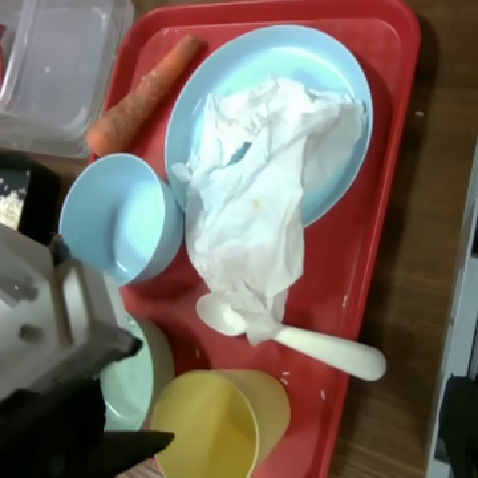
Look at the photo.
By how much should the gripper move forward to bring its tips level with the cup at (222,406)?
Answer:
17 cm
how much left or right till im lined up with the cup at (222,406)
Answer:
Left: 4 cm
